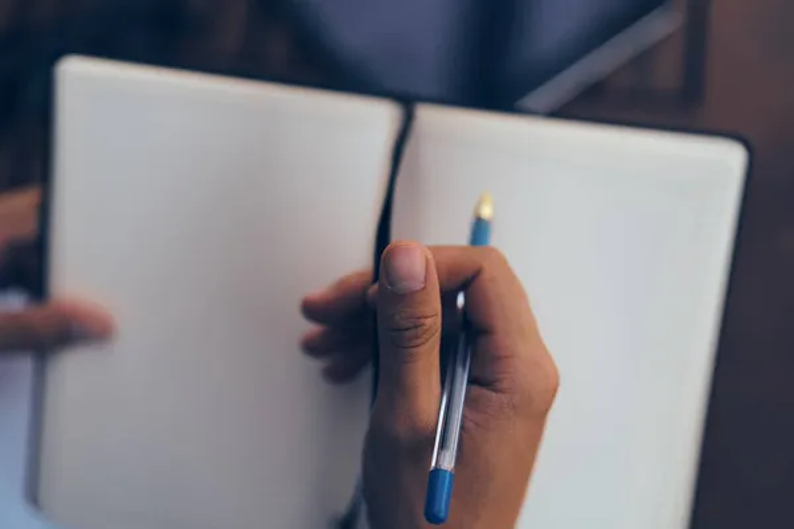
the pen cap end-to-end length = 20mm
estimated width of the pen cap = 9mm
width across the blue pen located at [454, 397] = 9mm
